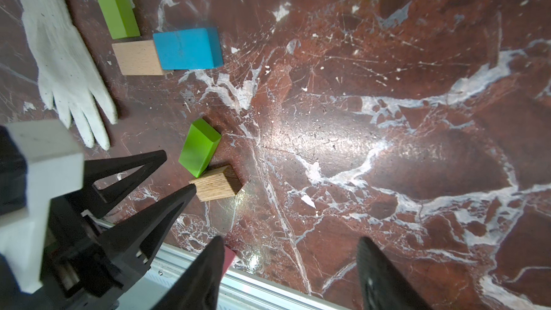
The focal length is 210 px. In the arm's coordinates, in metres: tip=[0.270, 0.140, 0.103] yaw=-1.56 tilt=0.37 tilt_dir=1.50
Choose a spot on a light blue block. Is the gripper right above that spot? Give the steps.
Light blue block: at (187, 49)
Spot straight below the gripper: (332, 141)
Gap right in the picture: about -0.124 m
Gap up in the picture: about 0.064 m
Picture right, in the arm's axes = (cos(yaw), sin(yaw)) = (cos(-1.56), sin(-1.56)) = (0.011, -1.000)
Picture up, in the arm's axes = (-sin(yaw), cos(yaw)) = (1.000, 0.011)
Move = gap right * picture right + gap up * picture up = -0.124 * (0.011, -1.000) + 0.064 * (1.000, 0.011) = (0.063, 0.125) m
Goal = tip + move = (0.270, 0.140) + (0.063, 0.125) = (0.333, 0.265) m
Distance to move = sqrt(0.063^2 + 0.125^2) = 0.140 m
Lined up (within 0.02 m)? 0.140 >= 0.02, so no
